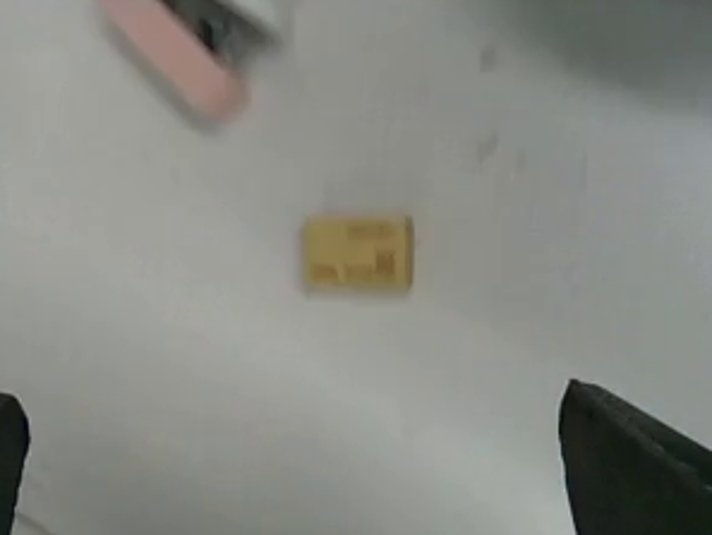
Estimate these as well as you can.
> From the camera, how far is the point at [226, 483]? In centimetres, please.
30.5 cm
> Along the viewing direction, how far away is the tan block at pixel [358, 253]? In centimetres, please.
28.9 cm
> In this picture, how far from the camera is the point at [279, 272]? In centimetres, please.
30.3 cm
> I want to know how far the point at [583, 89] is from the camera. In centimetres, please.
27.9 cm
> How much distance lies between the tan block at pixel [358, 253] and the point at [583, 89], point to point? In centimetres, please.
8.1 cm
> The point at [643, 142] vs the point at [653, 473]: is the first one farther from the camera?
yes
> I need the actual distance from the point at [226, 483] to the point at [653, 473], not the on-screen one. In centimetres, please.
21.7 cm
